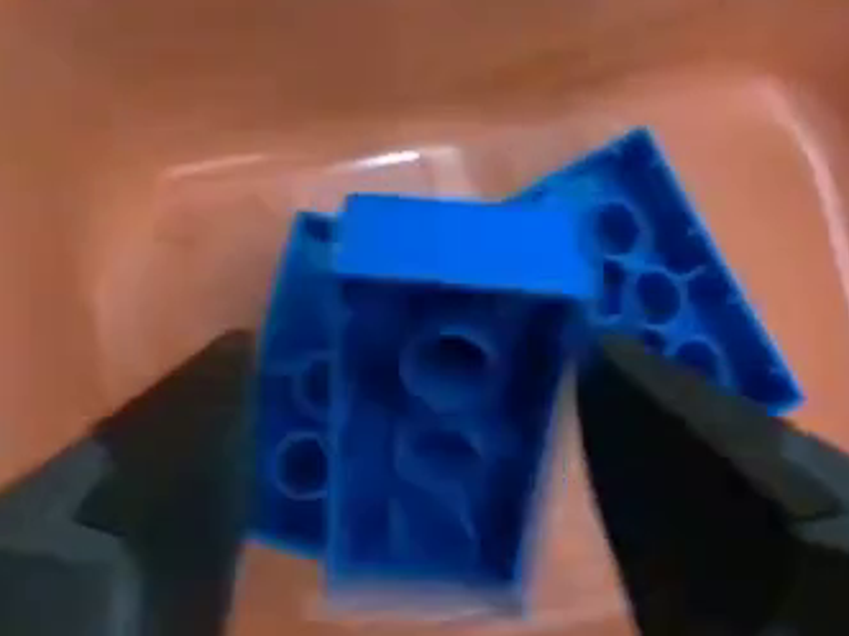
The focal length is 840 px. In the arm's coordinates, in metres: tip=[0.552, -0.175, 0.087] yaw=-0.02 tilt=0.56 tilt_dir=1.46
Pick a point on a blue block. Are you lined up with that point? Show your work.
Blue block: pixel (433, 420)
Where the gripper would land: (408, 369)
Offset right in the image ≈ 0.003 m
Offset up in the image ≈ -0.006 m
Image right, in the arm's axes = (cos(yaw), sin(yaw)) = (cos(-0.02), sin(-0.02)) = (1.000, -0.020)
Image up, in the arm's axes = (-sin(yaw), cos(yaw)) = (0.020, 1.000)
Move = offset right × image right + offset up × image up = 0.003 × (1.000, -0.020) + (-0.006) × (0.020, 1.000) = (0.003, -0.006) m
Goal = tip + move = (0.552, -0.175) + (0.003, -0.006) = (0.555, -0.181) m
Distance to move = √(0.003² + (-0.006)²) = 0.007 m
Lined up (within 0.02 m)? 0.007 < 0.02, so yes
